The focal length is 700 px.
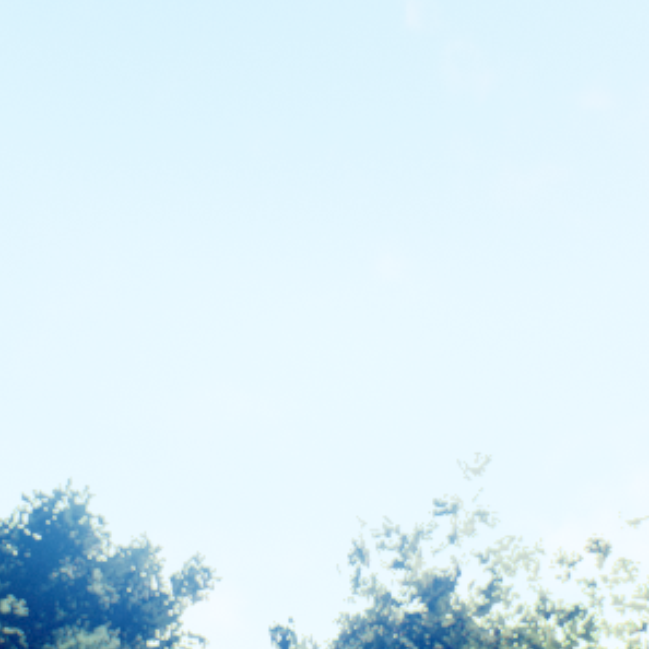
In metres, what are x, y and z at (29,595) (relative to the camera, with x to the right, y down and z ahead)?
(-22.97, 21.20, 52.36)

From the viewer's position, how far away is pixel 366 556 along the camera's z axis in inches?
1481

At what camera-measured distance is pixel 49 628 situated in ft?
169

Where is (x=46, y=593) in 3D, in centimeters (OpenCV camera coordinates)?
(-2166, 2107, 5253)

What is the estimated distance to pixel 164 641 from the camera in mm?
55781

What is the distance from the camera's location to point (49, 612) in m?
56.7

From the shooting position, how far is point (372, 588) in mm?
41941

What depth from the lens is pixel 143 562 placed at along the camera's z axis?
63125 mm

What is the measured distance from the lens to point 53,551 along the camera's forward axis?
192ft

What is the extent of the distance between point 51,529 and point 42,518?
1.28 metres

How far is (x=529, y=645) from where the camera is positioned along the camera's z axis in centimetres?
3180

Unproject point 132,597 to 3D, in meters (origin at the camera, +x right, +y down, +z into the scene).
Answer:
(-15.69, 22.33, 55.11)

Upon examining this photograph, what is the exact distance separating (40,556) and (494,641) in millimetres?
39725
